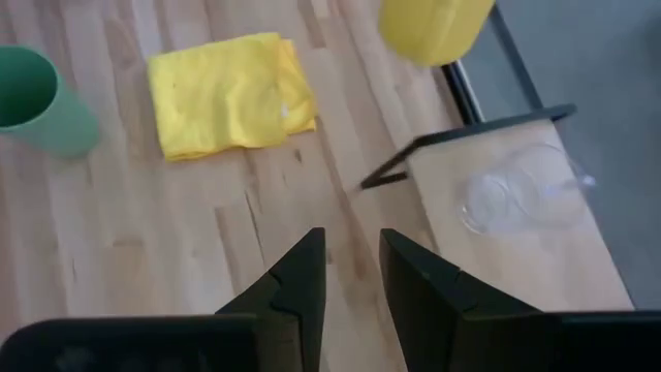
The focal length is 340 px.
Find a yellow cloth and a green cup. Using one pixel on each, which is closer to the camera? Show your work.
Yellow cloth: at (232, 96), depth ≈ 46.6 cm
Green cup: at (46, 118), depth ≈ 31.6 cm
Compare the depths: 31.6 < 46.6
Answer: green cup
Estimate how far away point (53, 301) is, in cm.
37.9
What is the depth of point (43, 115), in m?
0.309
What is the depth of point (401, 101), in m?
0.537
